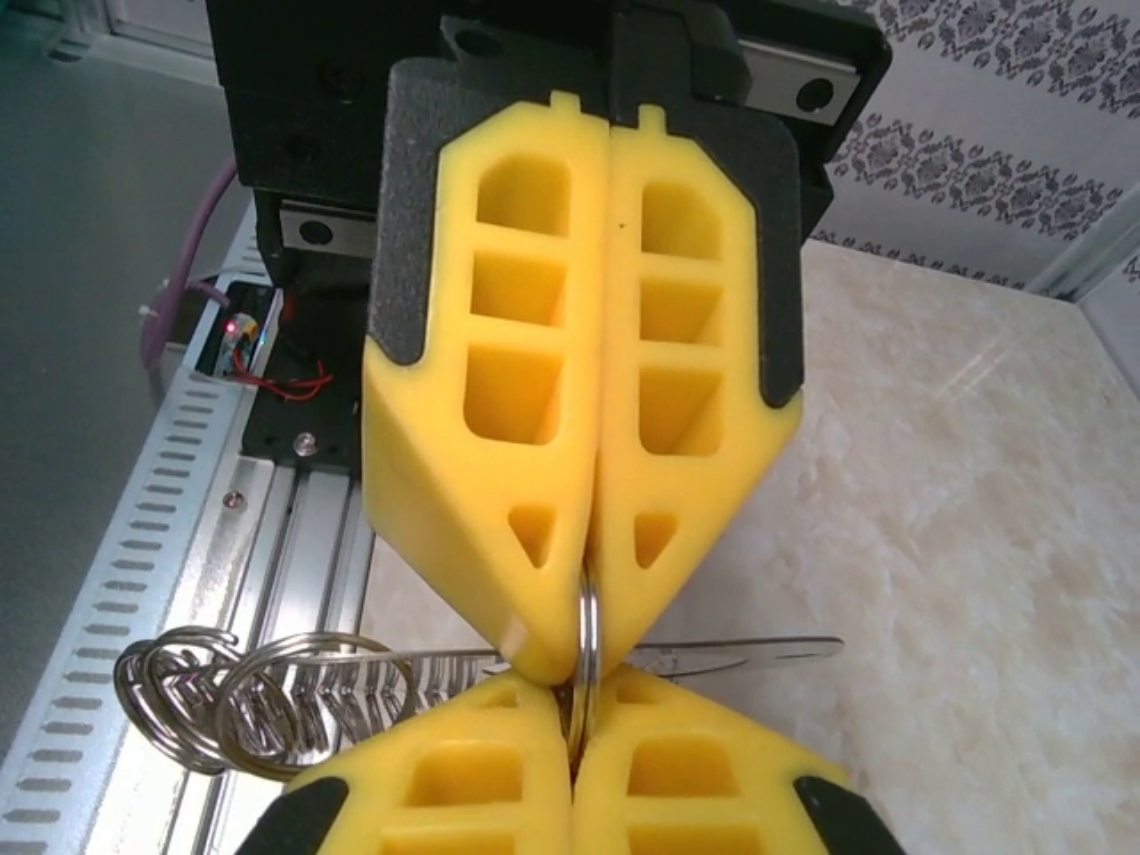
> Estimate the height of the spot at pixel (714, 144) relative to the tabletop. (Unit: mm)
It's 316 mm up.
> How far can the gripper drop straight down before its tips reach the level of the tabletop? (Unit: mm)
The drop is 266 mm.
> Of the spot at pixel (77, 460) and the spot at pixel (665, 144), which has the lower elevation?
It's the spot at pixel (77, 460).
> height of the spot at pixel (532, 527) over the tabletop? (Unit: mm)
It's 295 mm up.
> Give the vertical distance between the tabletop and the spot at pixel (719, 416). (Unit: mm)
Its height is 301 mm.
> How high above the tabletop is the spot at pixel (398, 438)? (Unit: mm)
It's 297 mm up.
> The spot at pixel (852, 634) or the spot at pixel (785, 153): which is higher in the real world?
The spot at pixel (785, 153) is higher.
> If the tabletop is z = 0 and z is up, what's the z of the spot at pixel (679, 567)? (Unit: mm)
Its height is 294 mm.
